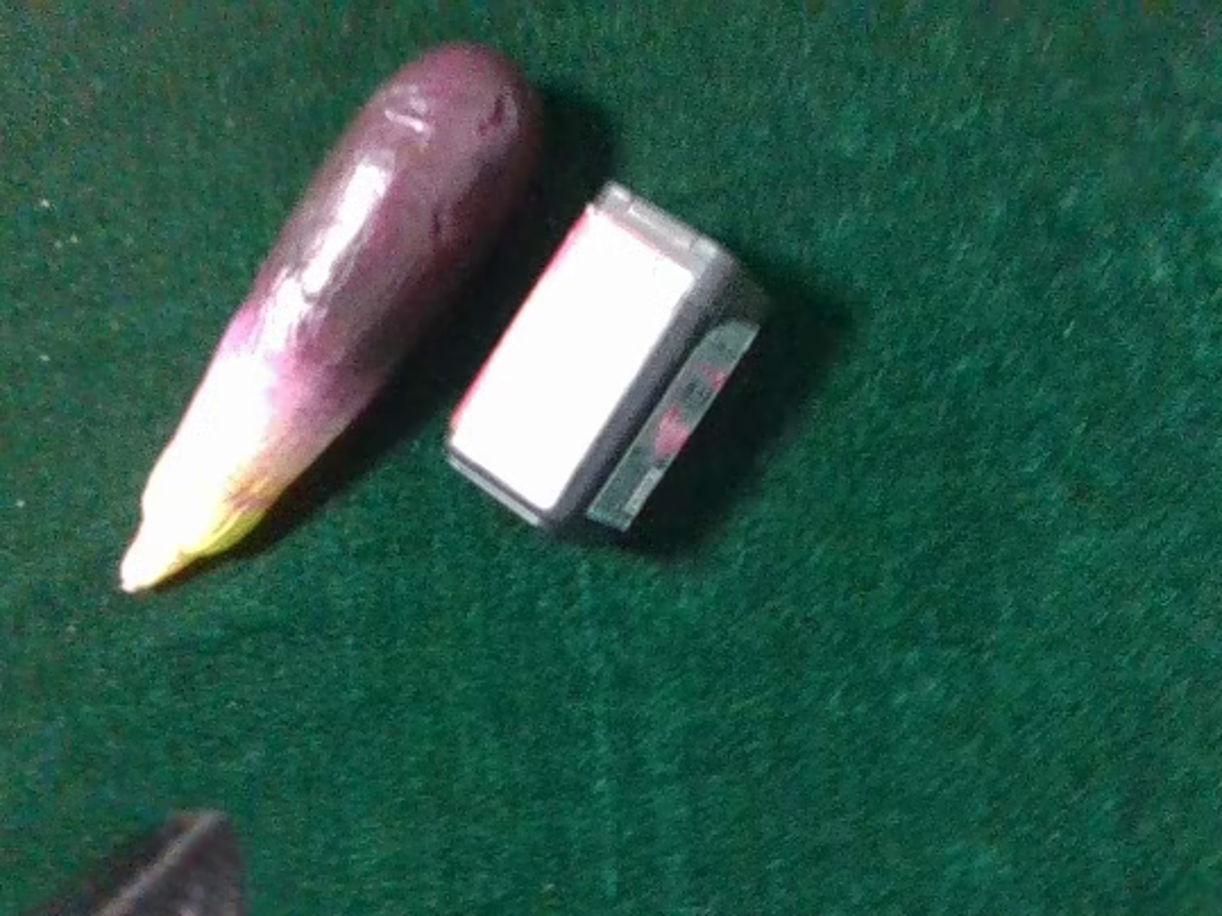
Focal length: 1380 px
How long is the vegetable located at (411, 198), measured along its longest visible side? Measure in centimetres. Digits only.
17.4
